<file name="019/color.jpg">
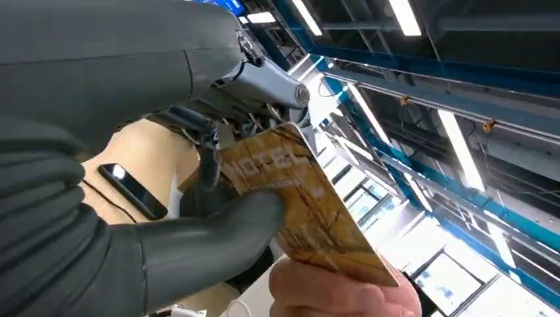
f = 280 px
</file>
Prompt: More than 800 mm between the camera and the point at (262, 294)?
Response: no

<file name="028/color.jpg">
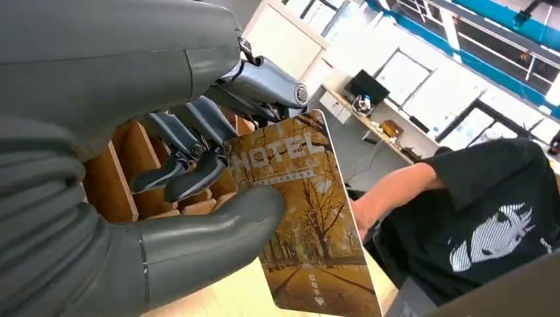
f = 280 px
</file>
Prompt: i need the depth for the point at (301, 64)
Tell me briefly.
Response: I'd say 598 mm.

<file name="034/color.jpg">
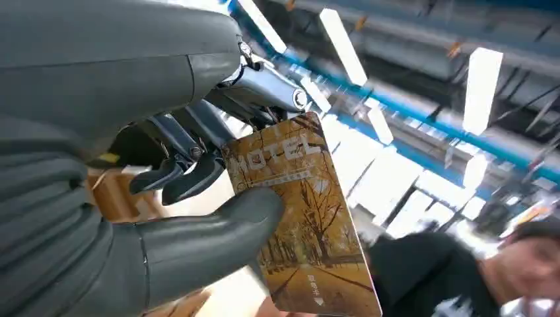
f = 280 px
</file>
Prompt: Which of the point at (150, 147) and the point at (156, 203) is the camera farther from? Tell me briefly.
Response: The point at (150, 147).

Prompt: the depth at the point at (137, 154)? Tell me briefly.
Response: Roughly 677 mm from the viewpoint.

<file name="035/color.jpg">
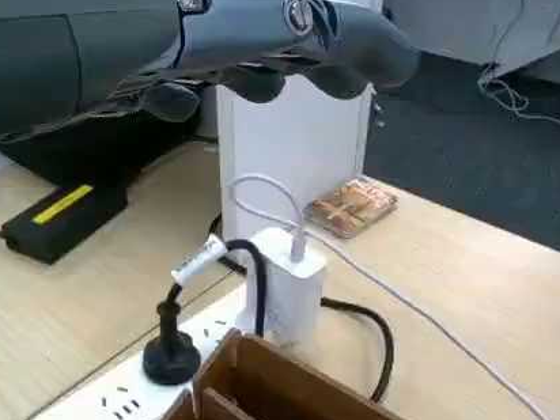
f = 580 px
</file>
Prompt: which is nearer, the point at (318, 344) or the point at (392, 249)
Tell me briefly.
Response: Should be the point at (318, 344).

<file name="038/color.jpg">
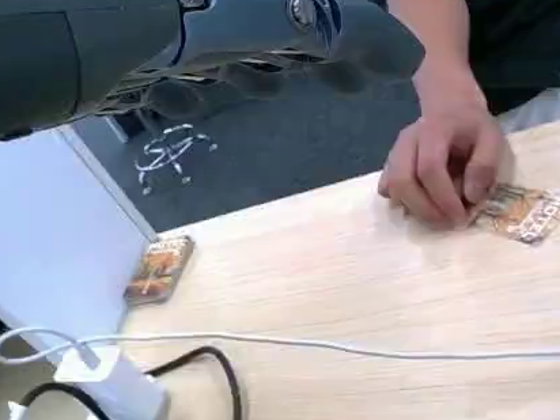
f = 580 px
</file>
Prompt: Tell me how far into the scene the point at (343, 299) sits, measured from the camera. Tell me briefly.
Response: The point at (343, 299) sits about 443 mm away.

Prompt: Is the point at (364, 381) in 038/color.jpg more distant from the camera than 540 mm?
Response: no

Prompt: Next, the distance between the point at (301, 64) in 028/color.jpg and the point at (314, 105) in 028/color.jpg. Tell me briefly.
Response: roughly 1933 mm

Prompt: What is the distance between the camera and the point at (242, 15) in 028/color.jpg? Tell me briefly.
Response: Approximately 789 mm.

